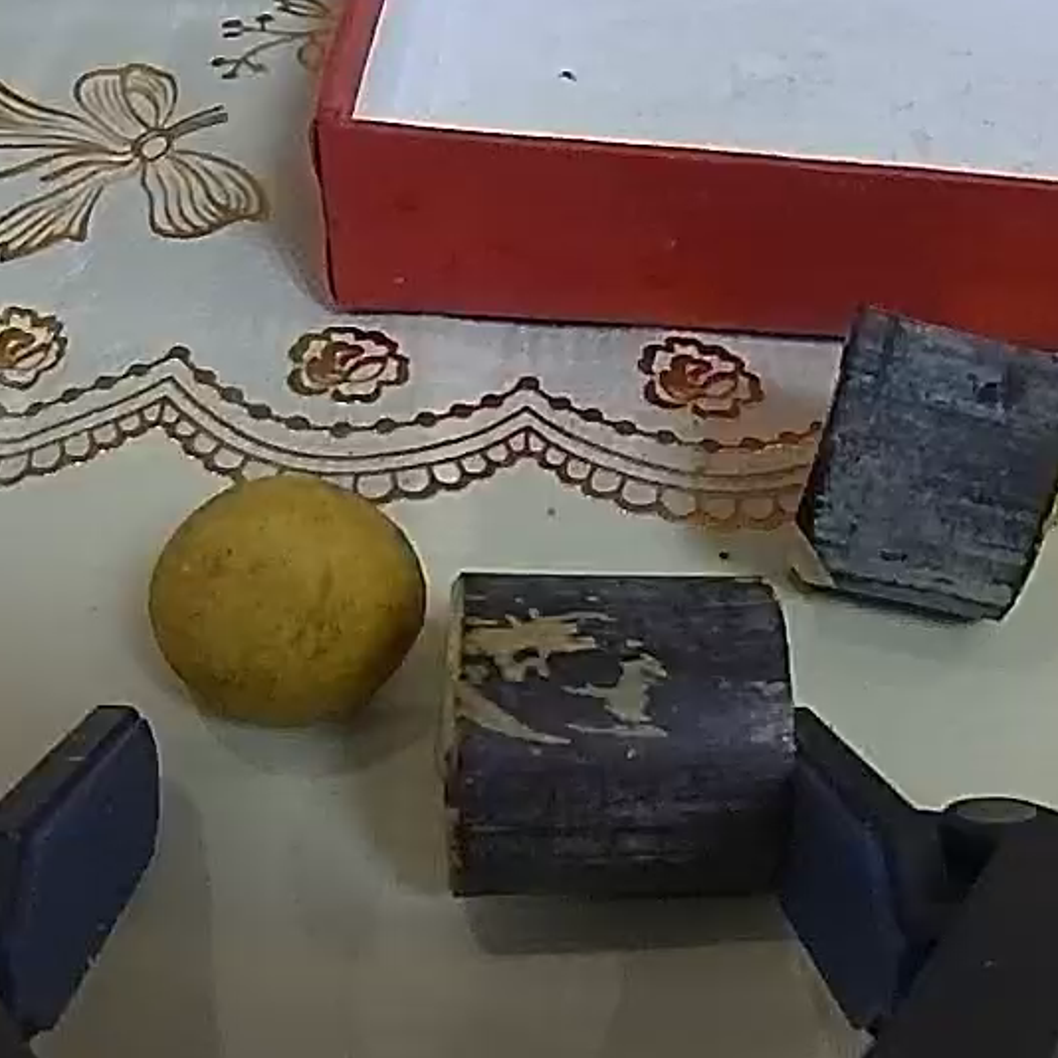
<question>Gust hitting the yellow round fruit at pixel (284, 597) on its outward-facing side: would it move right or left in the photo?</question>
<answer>right</answer>
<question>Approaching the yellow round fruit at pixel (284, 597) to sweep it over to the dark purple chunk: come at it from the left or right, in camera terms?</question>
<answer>left</answer>
